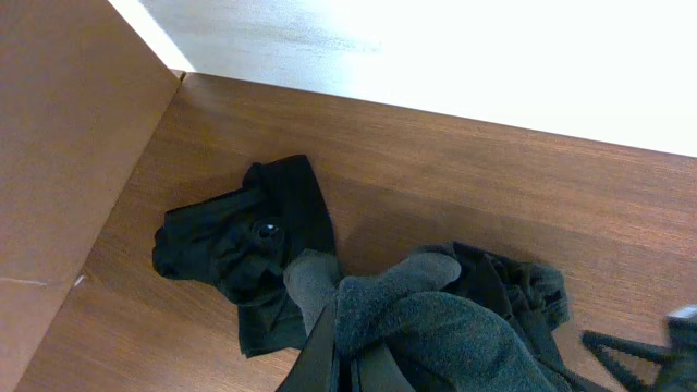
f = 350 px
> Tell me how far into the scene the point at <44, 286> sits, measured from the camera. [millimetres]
527
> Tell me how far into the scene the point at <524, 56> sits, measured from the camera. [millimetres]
425
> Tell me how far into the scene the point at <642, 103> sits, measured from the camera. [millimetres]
436
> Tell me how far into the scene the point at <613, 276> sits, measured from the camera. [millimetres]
454
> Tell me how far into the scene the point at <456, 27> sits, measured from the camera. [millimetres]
419
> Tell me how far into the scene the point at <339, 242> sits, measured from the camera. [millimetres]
526
